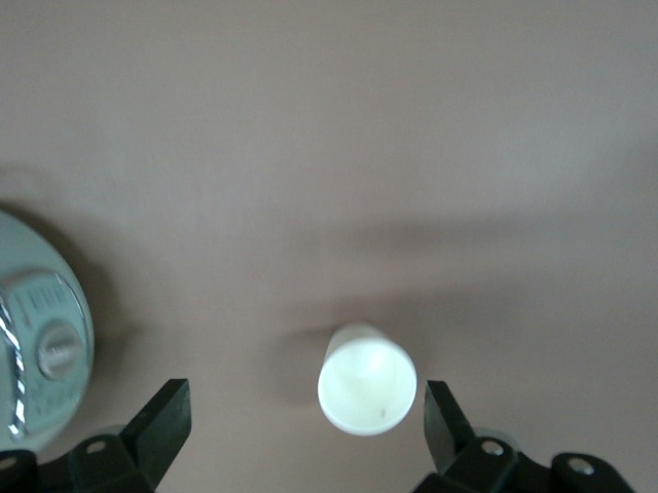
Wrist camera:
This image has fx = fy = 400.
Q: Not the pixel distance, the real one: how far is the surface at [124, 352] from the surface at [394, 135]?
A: It comes to 331 mm.
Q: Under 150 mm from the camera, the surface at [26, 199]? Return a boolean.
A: False
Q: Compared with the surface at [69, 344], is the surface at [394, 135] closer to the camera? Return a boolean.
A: False
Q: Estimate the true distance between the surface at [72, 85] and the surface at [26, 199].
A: Roughly 112 mm.
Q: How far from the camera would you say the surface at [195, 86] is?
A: 361 mm, roughly.
